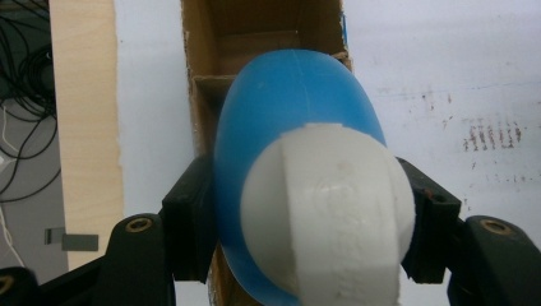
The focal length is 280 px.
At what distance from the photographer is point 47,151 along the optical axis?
100.2 centimetres

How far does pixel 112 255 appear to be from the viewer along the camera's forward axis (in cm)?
5.8

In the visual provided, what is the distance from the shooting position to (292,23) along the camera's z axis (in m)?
0.318

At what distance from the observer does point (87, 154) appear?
34.8 centimetres

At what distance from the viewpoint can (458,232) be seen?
0.071 m

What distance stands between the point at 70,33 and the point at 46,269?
1042 millimetres

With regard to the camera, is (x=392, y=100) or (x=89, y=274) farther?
(x=392, y=100)

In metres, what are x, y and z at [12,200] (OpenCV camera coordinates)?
(-0.944, 0.173, 1.003)

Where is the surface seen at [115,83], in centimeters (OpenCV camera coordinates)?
(-19.6, -8.8, 34.7)

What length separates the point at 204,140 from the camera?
17.9cm

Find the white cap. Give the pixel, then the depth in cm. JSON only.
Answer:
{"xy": [324, 209], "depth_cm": 5.2}

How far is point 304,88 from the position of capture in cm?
8.0

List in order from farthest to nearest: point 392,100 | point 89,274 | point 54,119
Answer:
point 54,119
point 392,100
point 89,274

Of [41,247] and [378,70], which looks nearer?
[378,70]

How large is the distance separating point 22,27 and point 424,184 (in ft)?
4.445

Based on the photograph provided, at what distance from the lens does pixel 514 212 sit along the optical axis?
0.335 m

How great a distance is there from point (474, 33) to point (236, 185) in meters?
0.400

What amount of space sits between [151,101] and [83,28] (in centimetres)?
13.4
